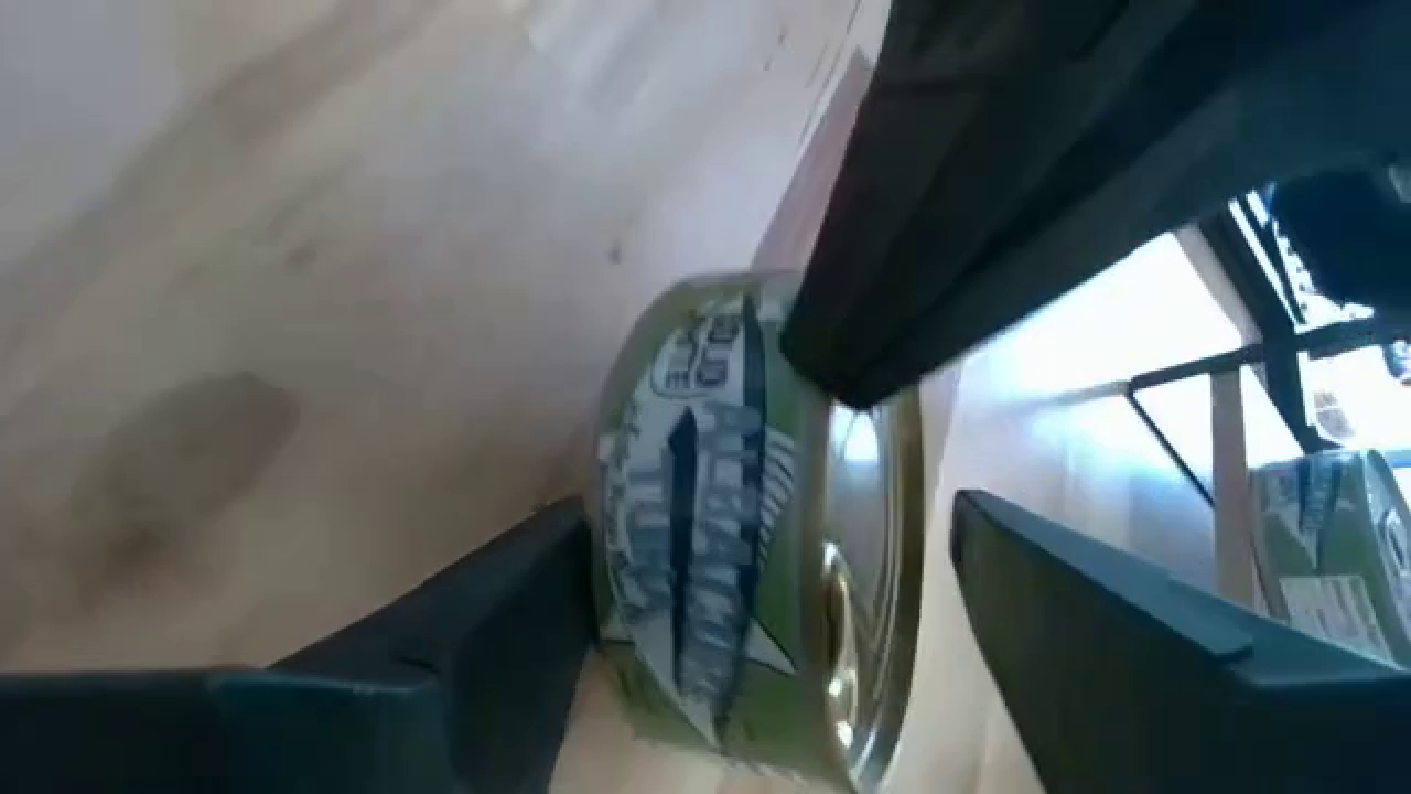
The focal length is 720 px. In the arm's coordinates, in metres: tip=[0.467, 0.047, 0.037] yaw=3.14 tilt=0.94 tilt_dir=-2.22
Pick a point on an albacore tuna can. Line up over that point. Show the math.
Albacore tuna can: at (761, 521)
Spot straight below the gripper: (630, 551)
Offset right in the picture ~ -0.021 m (measured in the arm's xy plane; from this camera angle, the point appears right of the landing spot)
Offset up in the picture ~ -0.005 m (measured in the arm's xy plane; from this camera angle, the point appears above the landing spot)
Picture right, in the arm's axes = (cos(yaw), sin(yaw)) = (cos(3.14), sin(3.14)) = (-1.000, 0.002)
Picture up, in the arm's axes = (-sin(yaw), cos(yaw)) = (-0.002, -1.000)
Move = offset right * picture right + offset up * picture up = -0.021 * (-1.000, 0.002) + (-0.005) * (-0.002, -1.000) = (0.021, 0.005) m
Target = tip + move = (0.467, 0.047) + (0.021, 0.005) = (0.488, 0.052) m
Distance to move = sqrt(0.021**2 + 0.005**2) = 0.022 m
Lined up before the move (within 0.02 m)? 0.022 >= 0.02, so no
